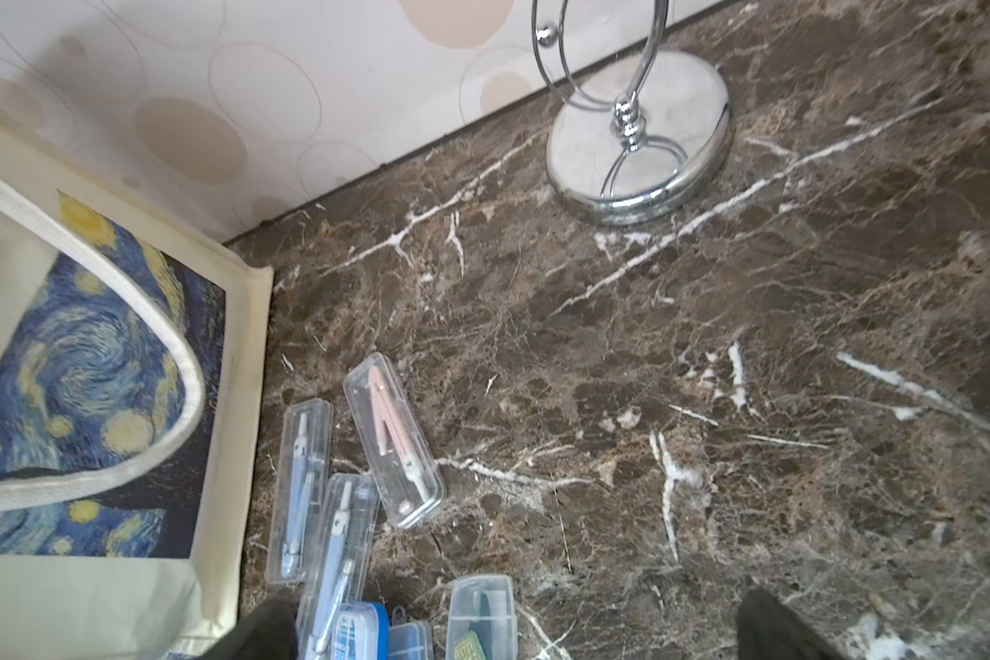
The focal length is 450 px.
Report the distance the blue case at column 360, row 643 lies ahead of the fingertips along the gripper's heading. Report lengths in inches. -> 4.6 inches.
What left-right and up-down translation of the end effector aligns it with the blue case at column 360, row 643, leaving depth alone? Report lengths in inches. -> Go 3.8 inches to the left and 7.3 inches down.
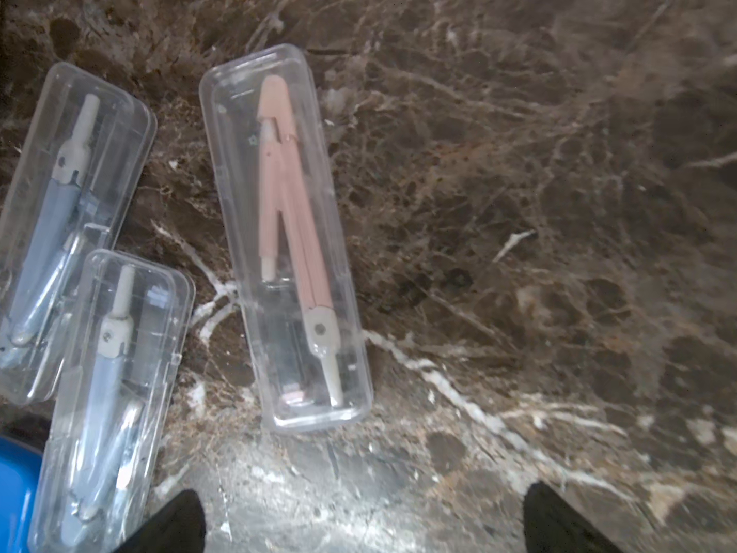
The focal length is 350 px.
Report the distance the case at column 257, row 93 lies ahead of the fingertips along the gripper's heading. Report lengths in inches. -> 3.7 inches.
What left-right and up-down translation of the end effector aligns it with the case at column 257, row 93, leaving depth alone? Report lengths in inches. -> Go 1.7 inches to the left and 3.8 inches up.
